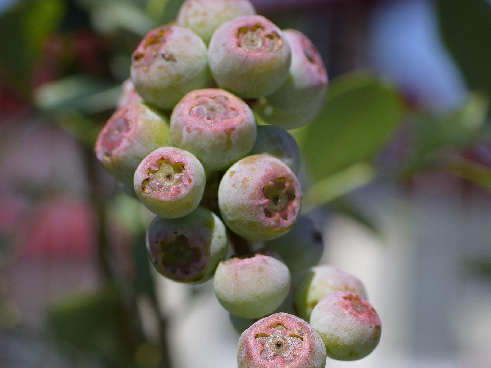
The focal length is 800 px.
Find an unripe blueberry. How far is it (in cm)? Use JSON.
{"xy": [298, 86], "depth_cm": 11.9}
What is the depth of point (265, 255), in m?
0.106
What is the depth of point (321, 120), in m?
0.174
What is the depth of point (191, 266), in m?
0.107
